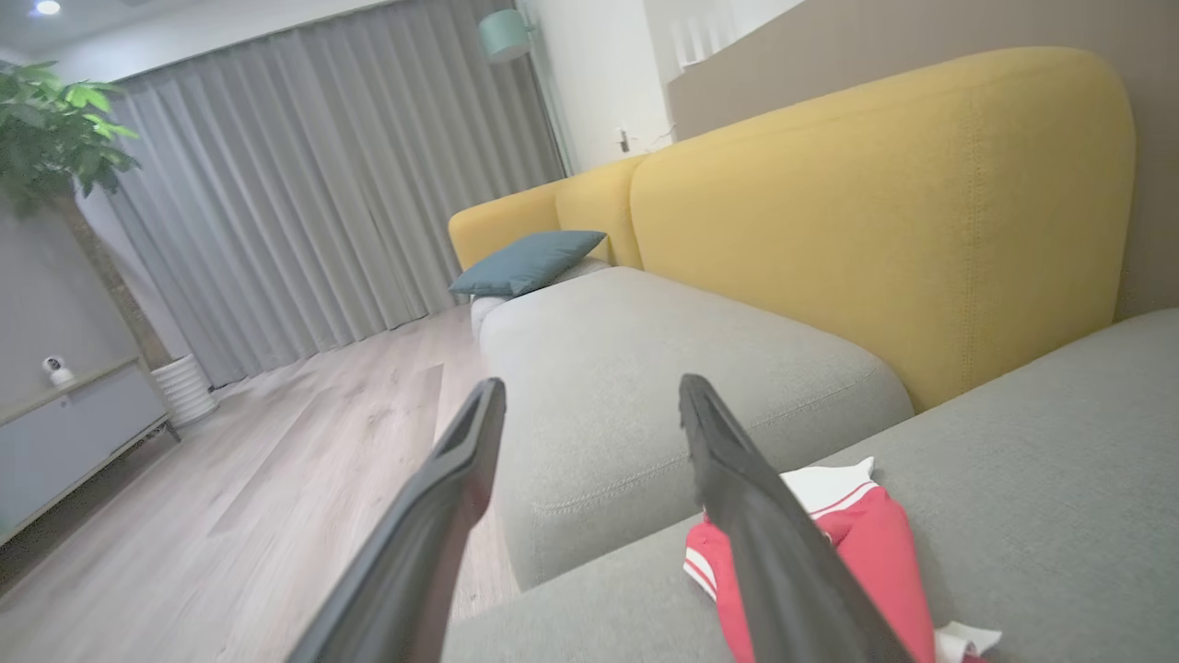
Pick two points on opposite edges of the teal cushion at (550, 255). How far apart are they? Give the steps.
Physical span ≈ 62.7 cm
Edge pixels: (452, 293), (605, 234)
Span in the image = sqrt((605 - 452)^2 + (293 - 234)^2) = 164 px
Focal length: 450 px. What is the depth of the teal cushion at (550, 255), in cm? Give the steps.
Distance = focal length * physical span / span in the image = 450 * 62.7 / 164 = 172.0 cm
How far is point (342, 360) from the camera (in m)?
2.93
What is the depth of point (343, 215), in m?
3.16
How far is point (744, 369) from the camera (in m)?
0.63
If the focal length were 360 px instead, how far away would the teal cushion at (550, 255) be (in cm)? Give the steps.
Distance = focal length * physical span / span in the image = 360 * 62.7 / 164 = 137.6 cm
